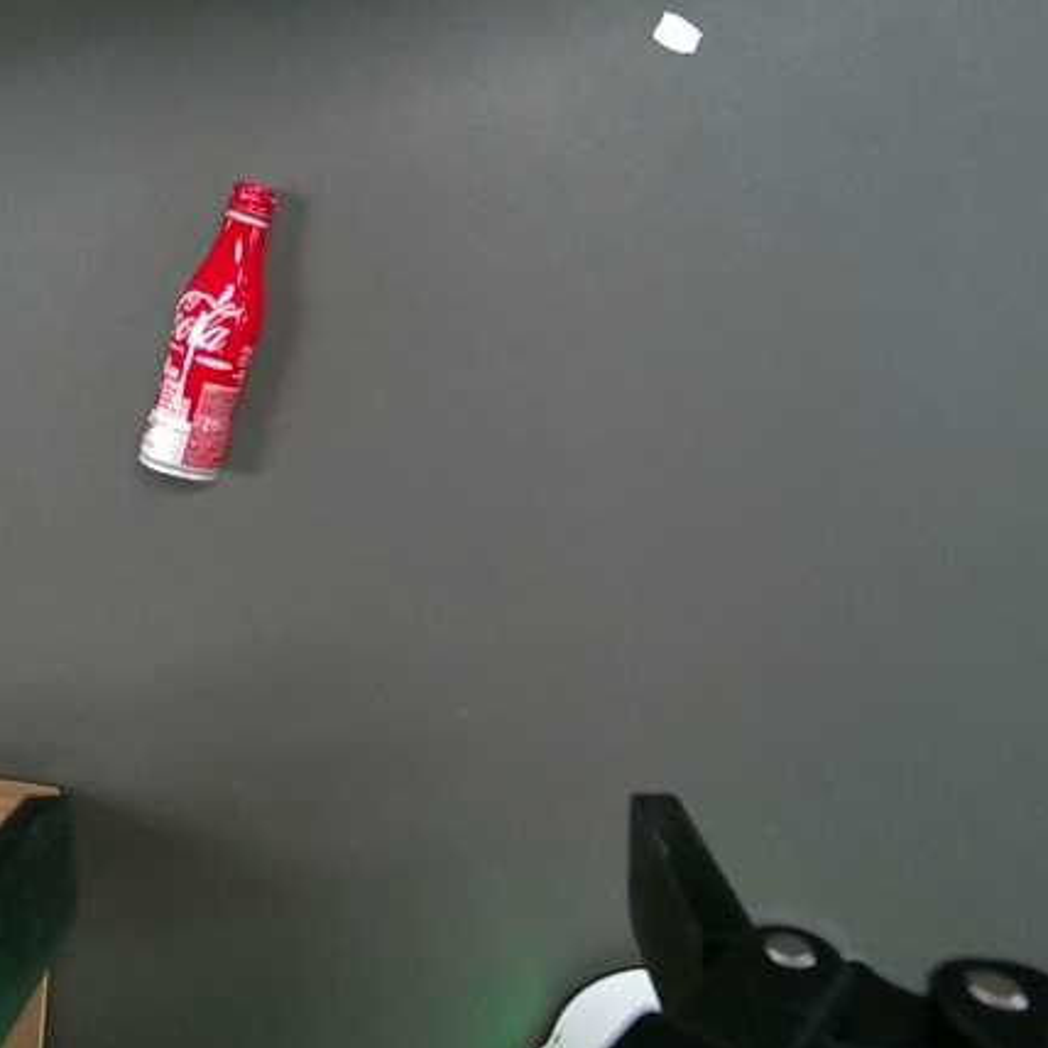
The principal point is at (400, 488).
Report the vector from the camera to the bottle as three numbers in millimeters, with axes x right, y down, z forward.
(-108, -100, 565)
